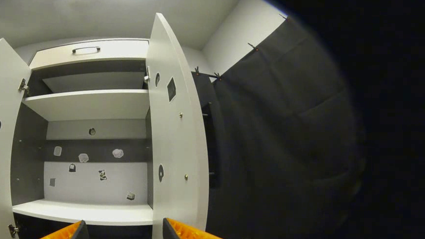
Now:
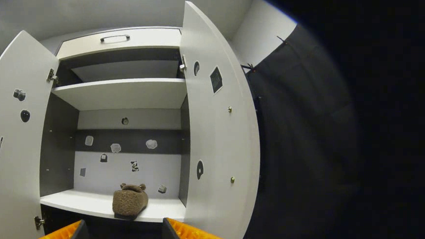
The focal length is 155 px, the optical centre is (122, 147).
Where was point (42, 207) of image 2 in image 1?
[15, 215]
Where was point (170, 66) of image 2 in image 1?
[136, 77]
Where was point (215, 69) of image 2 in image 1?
[171, 79]
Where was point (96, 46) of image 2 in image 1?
[68, 57]
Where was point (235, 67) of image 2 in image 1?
[187, 76]
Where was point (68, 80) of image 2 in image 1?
[38, 91]
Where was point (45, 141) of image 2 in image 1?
[15, 150]
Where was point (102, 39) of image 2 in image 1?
[74, 50]
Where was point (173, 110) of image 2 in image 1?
[139, 120]
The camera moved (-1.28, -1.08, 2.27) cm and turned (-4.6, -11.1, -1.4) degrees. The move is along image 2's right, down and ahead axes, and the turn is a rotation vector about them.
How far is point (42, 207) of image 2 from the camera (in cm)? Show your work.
Match in image 1: (15, 215)
Lens distortion: too large to triangulate
Estimated depth ≈ 47.7 cm
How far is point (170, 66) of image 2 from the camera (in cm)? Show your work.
Match in image 1: (136, 77)
Lens distortion: too large to triangulate
Estimated depth ≈ 57.9 cm
